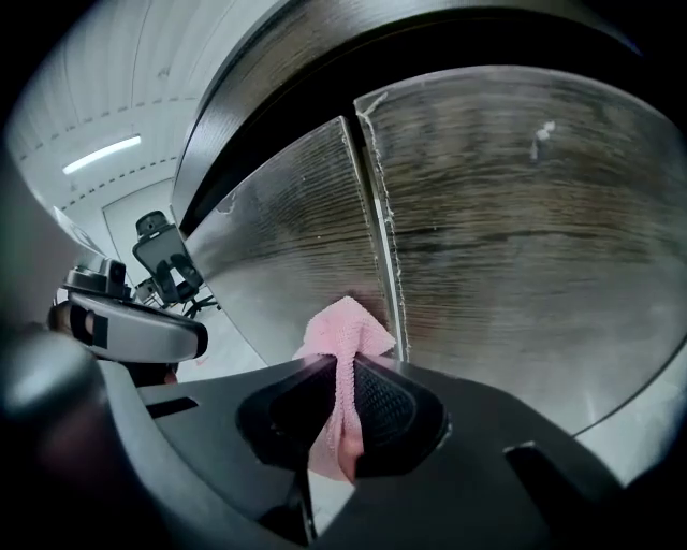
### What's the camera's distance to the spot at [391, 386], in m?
0.065

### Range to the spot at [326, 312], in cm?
11.5

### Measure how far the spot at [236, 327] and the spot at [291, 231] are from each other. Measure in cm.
34.8

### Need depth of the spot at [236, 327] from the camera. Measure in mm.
331

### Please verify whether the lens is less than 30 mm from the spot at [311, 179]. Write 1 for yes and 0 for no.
0

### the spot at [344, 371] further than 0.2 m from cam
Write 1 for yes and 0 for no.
0

